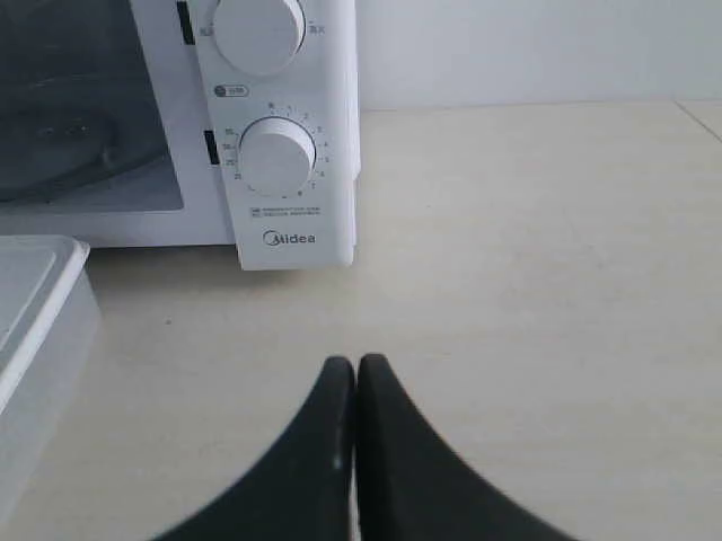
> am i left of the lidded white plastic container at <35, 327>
No.
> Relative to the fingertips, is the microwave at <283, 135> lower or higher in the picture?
Higher.
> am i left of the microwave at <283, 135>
No.
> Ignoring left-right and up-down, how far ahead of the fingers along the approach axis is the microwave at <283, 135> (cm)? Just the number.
22.3
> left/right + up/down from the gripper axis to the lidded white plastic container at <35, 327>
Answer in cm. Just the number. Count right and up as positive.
[-17.0, -7.2]
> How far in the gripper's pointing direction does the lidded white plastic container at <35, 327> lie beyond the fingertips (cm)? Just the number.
16.6
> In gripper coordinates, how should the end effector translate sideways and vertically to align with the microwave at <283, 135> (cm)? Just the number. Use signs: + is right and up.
[-4.1, 2.1]
